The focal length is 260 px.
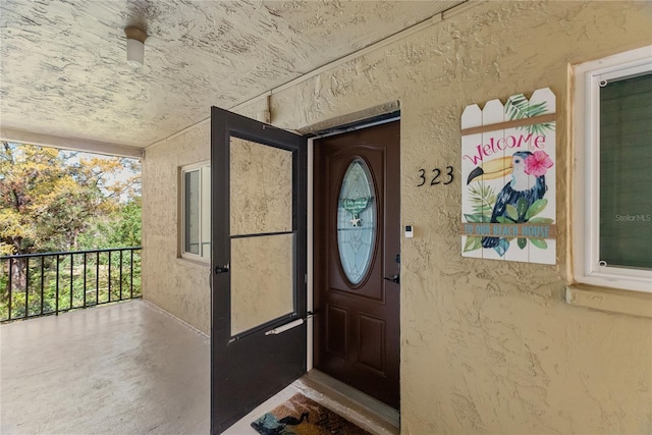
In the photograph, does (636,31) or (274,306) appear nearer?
(636,31)

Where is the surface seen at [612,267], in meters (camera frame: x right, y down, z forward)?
(1.18, 0.20, 1.08)

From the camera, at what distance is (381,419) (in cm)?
185

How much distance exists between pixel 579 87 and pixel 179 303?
14.2ft

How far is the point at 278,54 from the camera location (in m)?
1.82

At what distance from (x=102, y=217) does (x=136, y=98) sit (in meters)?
5.66

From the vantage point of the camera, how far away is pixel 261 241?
7.39 ft

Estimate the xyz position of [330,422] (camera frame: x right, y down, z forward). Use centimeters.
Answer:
(3, 142, 183)

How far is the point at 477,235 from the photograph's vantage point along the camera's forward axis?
1345mm

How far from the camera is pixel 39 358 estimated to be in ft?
8.92

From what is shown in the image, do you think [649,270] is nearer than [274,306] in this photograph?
Yes

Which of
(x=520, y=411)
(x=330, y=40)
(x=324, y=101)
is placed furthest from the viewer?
(x=324, y=101)

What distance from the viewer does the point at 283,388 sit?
2.15 meters

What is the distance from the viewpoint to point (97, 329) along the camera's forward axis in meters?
3.39

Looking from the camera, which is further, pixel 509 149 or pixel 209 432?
pixel 209 432

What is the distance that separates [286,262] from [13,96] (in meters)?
2.98

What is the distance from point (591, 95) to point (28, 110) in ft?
15.1

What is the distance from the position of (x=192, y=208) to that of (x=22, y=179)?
500 cm

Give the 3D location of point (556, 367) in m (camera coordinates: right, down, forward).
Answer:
(1.02, 0.66, 1.17)

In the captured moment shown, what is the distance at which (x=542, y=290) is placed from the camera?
3.90ft

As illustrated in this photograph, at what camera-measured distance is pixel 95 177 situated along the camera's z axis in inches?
255

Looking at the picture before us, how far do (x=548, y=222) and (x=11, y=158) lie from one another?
28.7 feet

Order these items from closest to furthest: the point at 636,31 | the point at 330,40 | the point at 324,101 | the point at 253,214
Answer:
1. the point at 636,31
2. the point at 330,40
3. the point at 324,101
4. the point at 253,214
